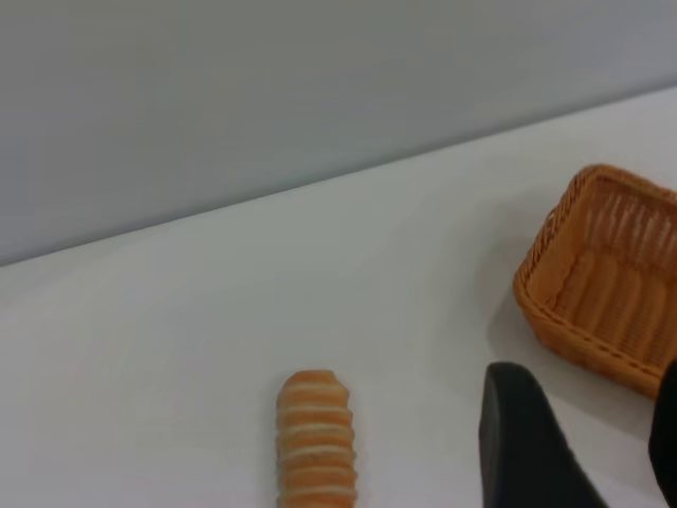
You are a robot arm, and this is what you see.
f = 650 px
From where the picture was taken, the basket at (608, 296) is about 0.629 m away.
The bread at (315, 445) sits 0.512 m from the camera.
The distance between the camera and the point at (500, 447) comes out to 0.093 m.
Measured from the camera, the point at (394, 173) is 0.773 m away.
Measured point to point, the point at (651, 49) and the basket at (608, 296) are 0.395 m apart.
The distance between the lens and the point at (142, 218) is 0.737 m.
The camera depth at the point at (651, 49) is 0.838 m.
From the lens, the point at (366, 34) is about 0.662 m away.
